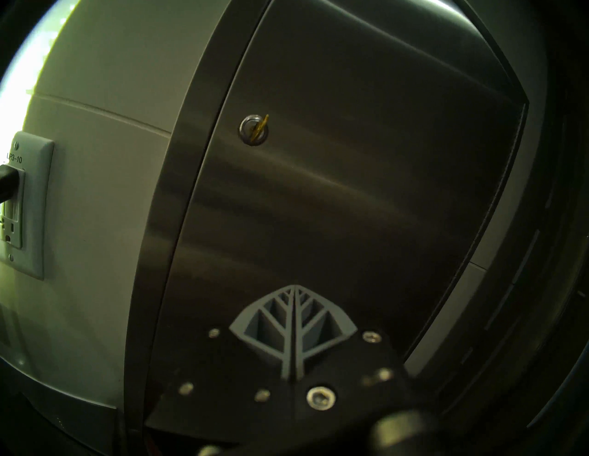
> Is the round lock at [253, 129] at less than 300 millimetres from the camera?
Yes.
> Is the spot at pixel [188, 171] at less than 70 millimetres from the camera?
No.
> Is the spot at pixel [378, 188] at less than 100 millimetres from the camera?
No.
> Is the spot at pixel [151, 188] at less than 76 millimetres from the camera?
No.
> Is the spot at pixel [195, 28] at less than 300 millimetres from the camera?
Yes.
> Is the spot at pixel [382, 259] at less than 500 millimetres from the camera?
Yes.
